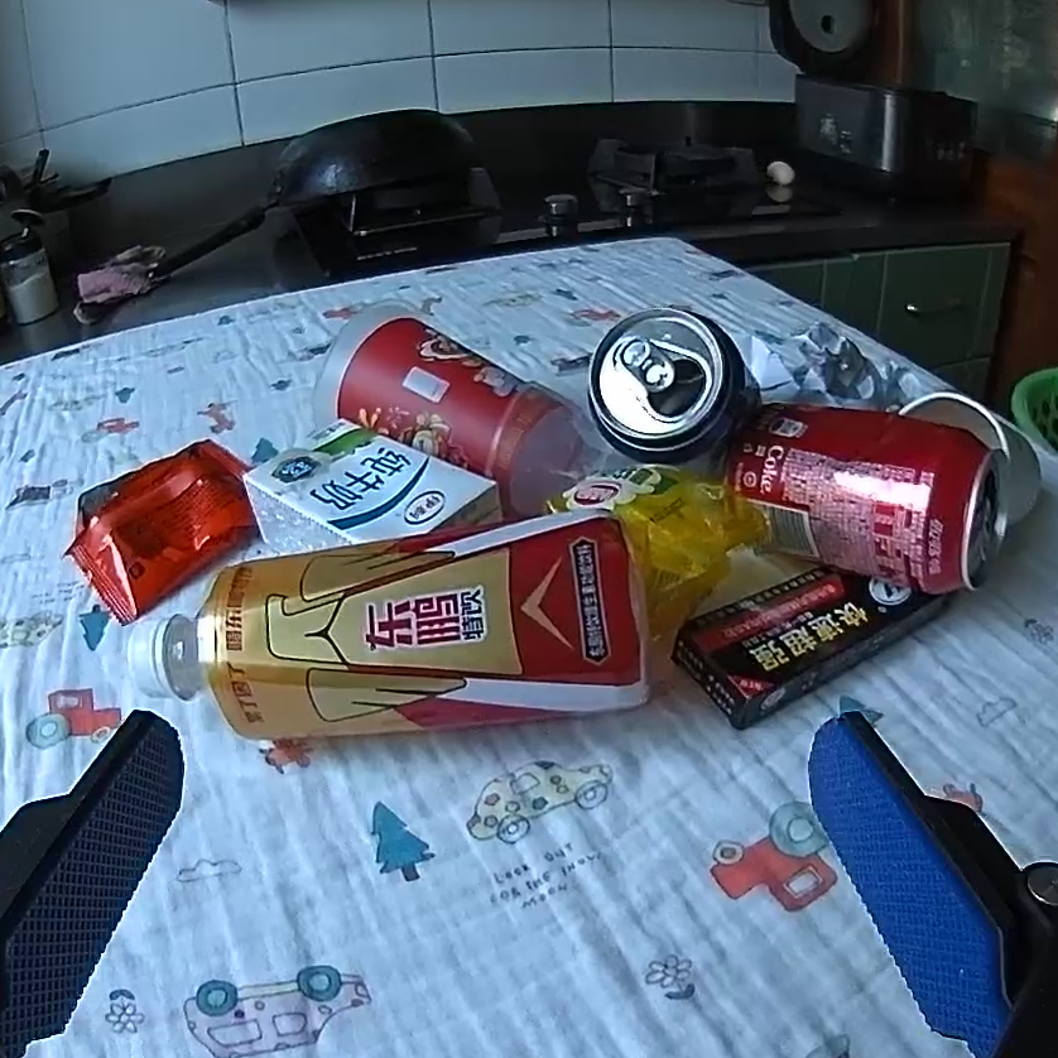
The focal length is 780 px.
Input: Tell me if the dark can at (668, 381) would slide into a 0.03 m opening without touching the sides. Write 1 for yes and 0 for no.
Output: 0
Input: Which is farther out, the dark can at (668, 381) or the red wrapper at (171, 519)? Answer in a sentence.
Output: The red wrapper lies farther out.
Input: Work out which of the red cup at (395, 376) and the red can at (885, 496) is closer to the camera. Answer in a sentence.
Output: It looks like the red can is nearer.
